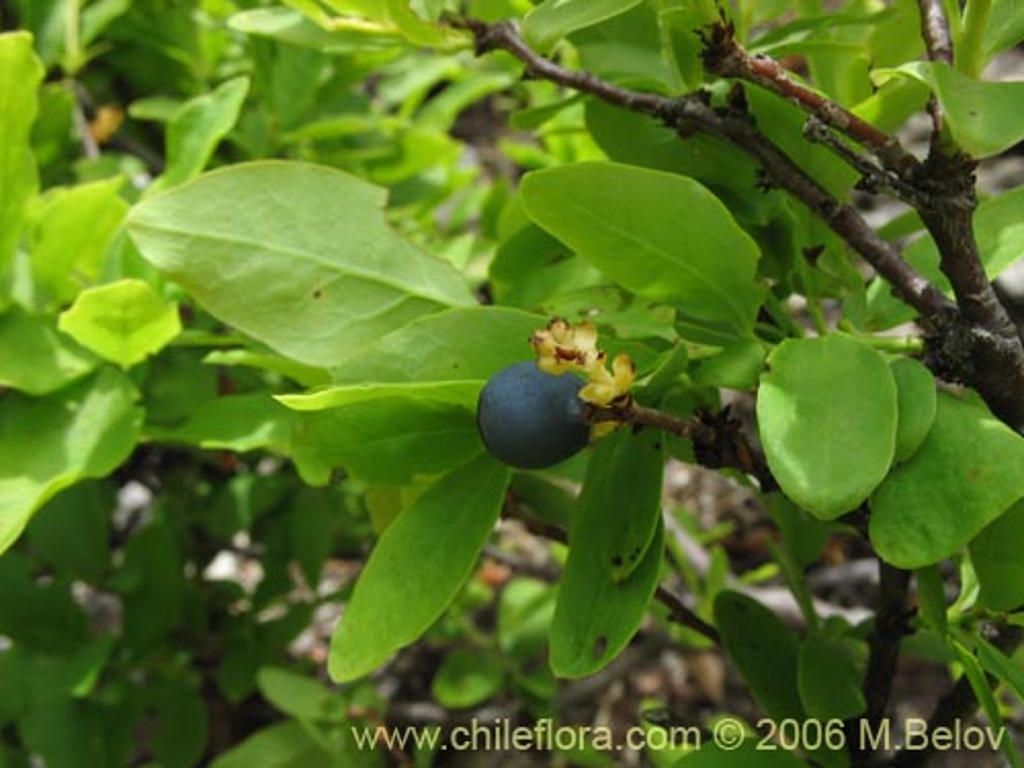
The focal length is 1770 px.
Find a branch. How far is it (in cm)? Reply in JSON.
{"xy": [740, 138], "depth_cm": 15.1}
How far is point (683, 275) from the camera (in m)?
0.145
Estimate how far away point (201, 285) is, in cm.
15.0
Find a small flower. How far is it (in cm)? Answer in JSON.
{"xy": [590, 363], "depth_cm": 13.1}
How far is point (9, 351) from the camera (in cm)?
17.8
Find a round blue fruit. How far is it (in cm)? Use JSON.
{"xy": [531, 416], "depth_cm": 13.3}
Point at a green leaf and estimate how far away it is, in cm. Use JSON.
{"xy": [293, 257], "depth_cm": 15.2}
